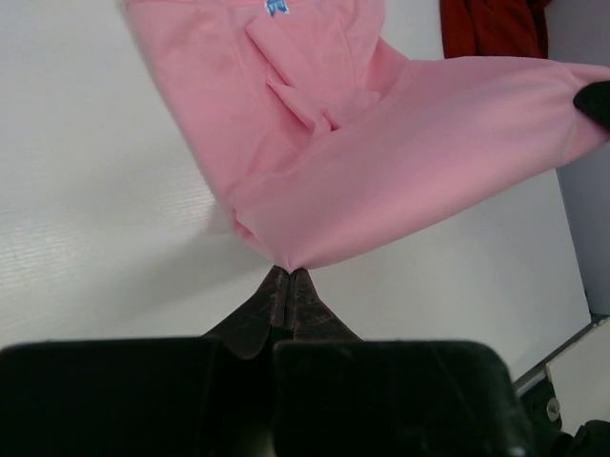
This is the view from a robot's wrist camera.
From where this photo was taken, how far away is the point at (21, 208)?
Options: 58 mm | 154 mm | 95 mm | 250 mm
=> 250 mm
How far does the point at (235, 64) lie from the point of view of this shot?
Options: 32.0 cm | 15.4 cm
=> 32.0 cm
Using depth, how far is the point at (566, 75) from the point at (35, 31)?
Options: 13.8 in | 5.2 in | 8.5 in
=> 13.8 in
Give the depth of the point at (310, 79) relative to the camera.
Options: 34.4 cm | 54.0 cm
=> 34.4 cm
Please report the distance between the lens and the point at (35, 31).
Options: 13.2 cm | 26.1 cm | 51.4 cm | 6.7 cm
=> 26.1 cm
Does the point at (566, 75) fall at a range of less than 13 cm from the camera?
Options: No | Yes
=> No
